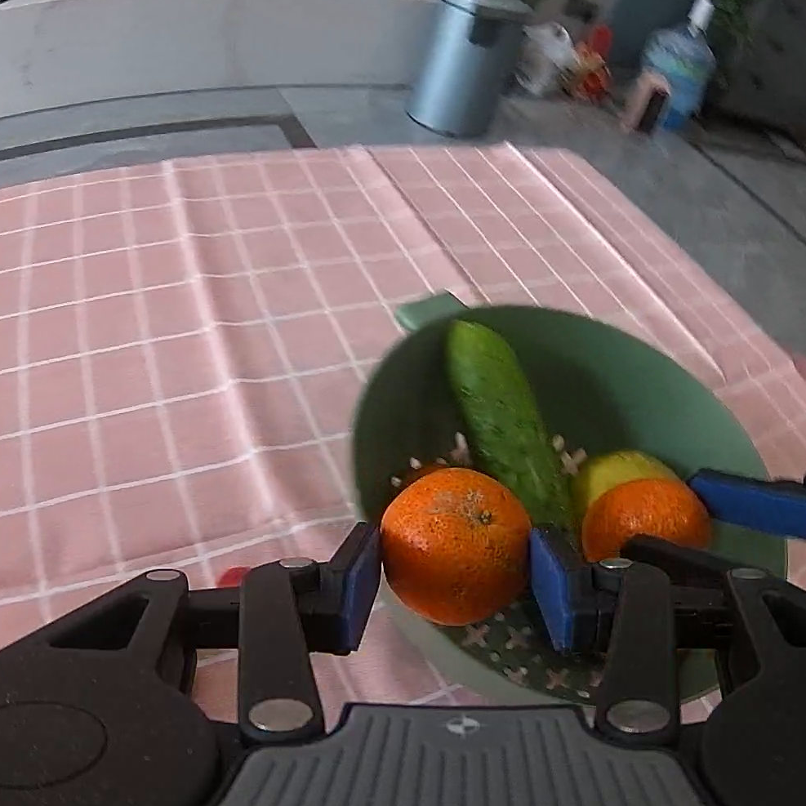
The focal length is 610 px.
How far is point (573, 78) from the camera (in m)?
1.980
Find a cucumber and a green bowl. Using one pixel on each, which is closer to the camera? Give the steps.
Cucumber: pixel (506, 434), depth: about 25.4 cm
Green bowl: pixel (606, 390), depth: about 31.4 cm
Compare the depths: 25.4 < 31.4
Closer to the camera: cucumber
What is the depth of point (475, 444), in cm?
26.0
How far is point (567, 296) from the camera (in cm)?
44.9
